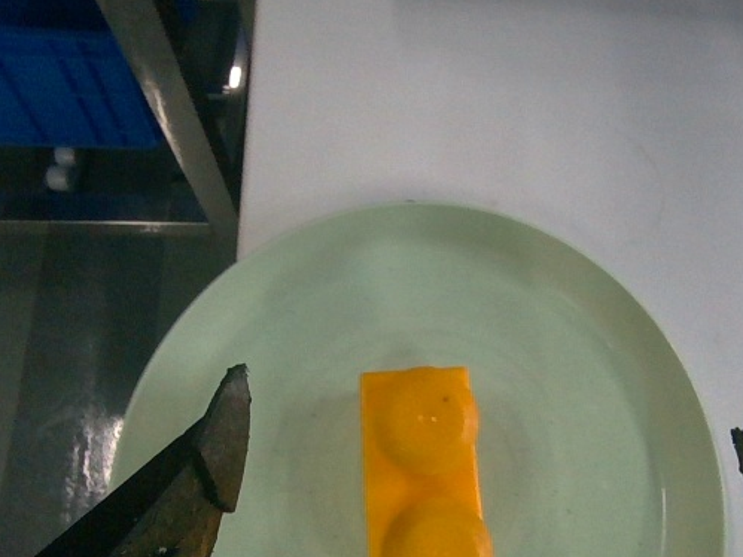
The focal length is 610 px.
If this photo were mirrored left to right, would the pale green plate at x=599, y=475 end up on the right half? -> no
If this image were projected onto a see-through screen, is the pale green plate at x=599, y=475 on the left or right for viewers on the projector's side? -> right
